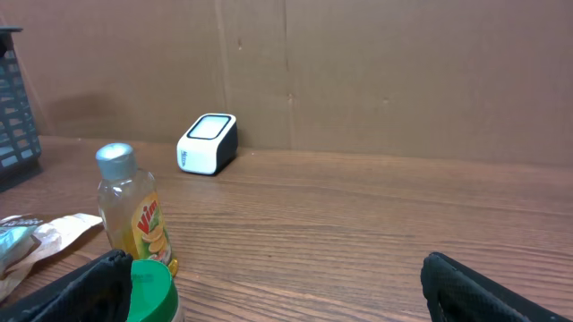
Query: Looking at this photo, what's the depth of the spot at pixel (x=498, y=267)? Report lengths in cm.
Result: about 32.2 cm
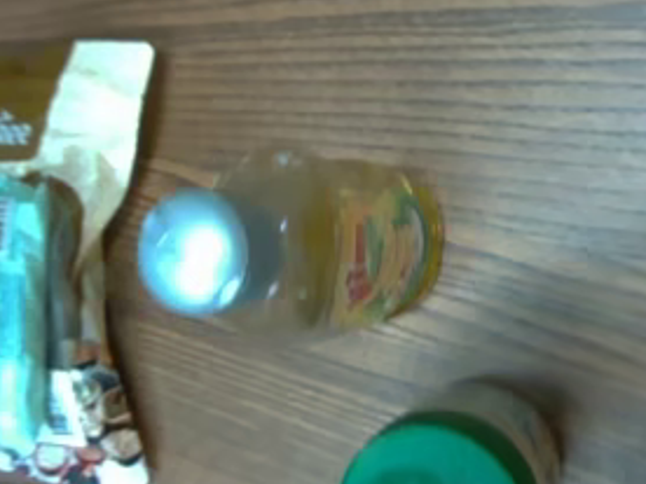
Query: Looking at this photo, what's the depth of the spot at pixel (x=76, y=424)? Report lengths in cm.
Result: about 36.7 cm
